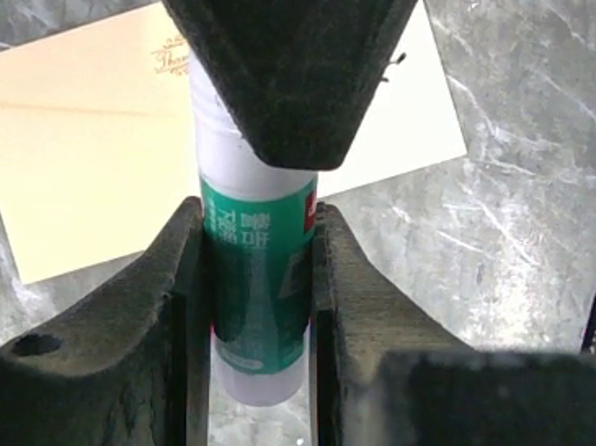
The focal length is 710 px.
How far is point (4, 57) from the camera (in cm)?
33.5
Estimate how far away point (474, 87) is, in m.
0.330
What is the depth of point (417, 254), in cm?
33.2
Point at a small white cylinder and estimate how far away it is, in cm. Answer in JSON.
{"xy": [258, 198], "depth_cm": 10.9}
